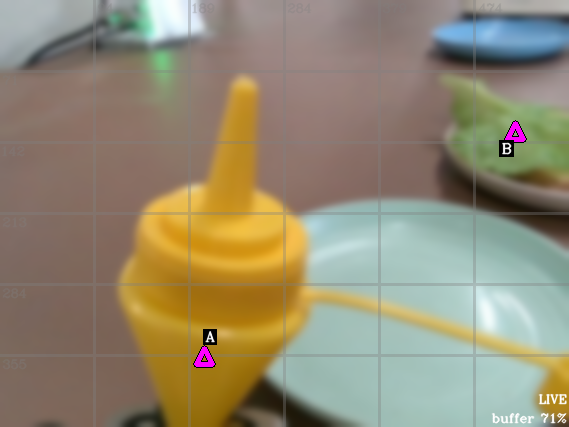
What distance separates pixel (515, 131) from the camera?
about 44.4 cm
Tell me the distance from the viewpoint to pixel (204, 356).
about 10.6 cm
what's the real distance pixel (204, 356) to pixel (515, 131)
about 40.3 cm
